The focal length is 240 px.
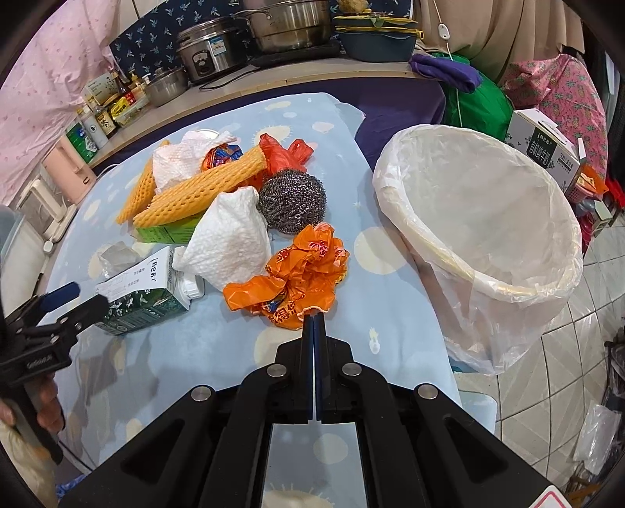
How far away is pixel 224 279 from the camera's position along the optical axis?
0.619ft

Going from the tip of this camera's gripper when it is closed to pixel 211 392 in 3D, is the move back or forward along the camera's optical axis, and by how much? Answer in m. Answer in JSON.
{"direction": "back", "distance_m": 0.066}

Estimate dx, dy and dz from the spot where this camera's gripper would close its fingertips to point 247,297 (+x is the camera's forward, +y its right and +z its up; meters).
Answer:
(0.042, -0.050, 0.011)

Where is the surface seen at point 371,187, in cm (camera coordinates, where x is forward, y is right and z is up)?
(25.6, 6.4, 8.4)

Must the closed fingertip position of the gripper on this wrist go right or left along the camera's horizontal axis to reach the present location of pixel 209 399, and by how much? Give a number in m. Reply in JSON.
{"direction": "left", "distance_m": 0.033}

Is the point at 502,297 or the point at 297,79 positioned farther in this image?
the point at 297,79

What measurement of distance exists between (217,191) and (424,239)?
6.71 inches

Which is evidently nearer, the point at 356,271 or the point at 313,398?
the point at 313,398

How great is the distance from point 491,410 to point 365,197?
261 mm

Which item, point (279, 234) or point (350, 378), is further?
point (279, 234)

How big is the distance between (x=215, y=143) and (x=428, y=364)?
0.294 metres

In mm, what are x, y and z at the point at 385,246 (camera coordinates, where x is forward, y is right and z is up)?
(214, 65, 15)

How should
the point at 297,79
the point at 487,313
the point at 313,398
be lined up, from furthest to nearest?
the point at 297,79
the point at 487,313
the point at 313,398

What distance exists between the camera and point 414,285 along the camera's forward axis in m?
0.190

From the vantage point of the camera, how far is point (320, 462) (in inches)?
4.95

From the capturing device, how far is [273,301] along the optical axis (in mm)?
176

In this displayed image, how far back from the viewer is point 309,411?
0.066 m

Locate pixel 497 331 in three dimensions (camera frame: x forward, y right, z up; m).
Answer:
(0.174, 0.173, -0.065)

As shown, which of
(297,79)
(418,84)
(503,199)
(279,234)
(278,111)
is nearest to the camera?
(279,234)

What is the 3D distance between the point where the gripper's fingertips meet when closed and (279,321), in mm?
55

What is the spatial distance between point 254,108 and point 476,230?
498 millimetres

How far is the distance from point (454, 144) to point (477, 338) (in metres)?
0.256

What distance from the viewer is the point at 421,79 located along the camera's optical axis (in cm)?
48.5

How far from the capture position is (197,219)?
0.686 ft

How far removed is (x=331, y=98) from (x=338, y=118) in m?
0.123

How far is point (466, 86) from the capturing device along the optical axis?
36.7cm

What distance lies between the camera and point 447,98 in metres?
0.528
